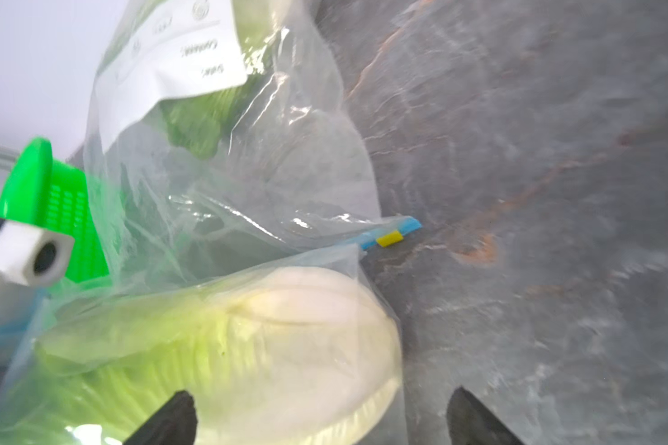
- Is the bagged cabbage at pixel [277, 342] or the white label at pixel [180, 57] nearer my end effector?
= bagged cabbage
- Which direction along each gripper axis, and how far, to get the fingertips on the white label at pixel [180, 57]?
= left by 8.0 cm / up by 9.6 cm / forward by 13.0 cm
